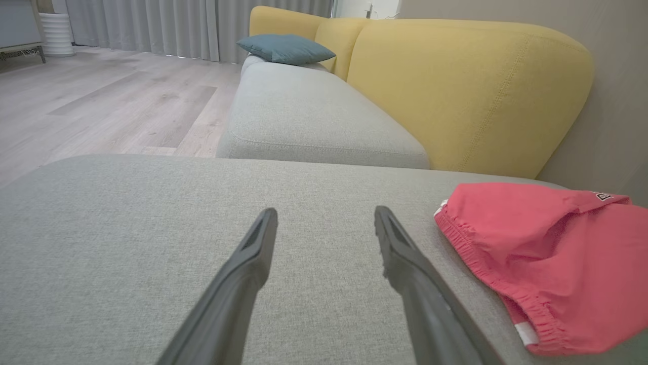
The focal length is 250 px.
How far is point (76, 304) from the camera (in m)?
0.169
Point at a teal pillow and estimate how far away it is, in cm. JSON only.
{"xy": [286, 48], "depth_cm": 147.3}
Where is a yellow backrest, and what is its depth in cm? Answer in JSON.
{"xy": [455, 86], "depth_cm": 65.5}
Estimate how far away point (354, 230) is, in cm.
27.7
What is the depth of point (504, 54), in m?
0.543
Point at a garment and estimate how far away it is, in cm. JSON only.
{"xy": [547, 253], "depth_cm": 23.4}
